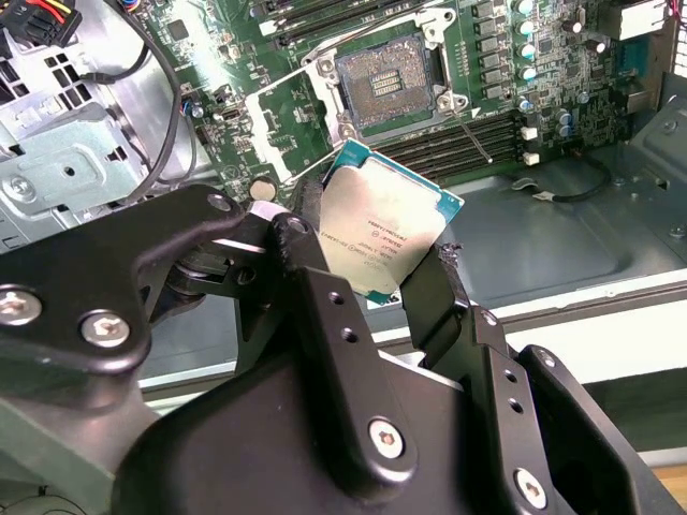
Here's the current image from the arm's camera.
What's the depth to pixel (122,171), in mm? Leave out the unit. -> 244
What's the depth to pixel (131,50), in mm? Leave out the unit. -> 292
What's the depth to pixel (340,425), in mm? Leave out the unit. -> 63
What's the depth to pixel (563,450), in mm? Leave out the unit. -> 94
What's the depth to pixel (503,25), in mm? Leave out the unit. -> 268
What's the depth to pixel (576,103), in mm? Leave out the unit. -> 295
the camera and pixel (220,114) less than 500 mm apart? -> yes
